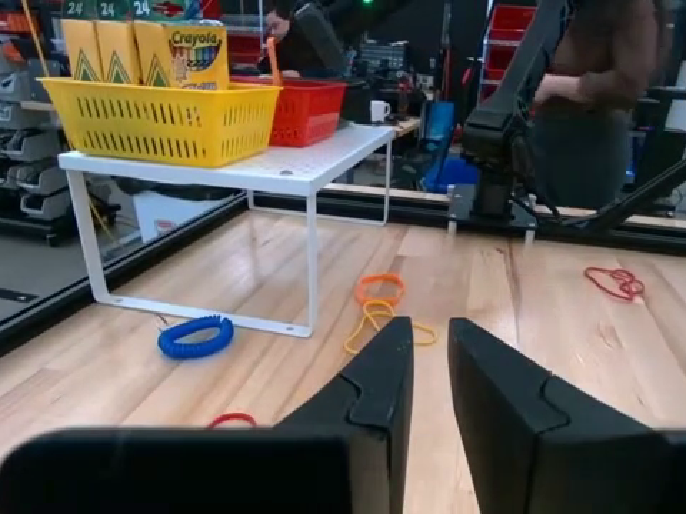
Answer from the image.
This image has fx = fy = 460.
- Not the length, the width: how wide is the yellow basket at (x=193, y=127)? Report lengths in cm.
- about 5.5 cm
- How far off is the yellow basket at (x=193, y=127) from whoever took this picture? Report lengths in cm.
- about 33.0 cm
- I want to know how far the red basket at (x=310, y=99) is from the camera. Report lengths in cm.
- about 43.0 cm
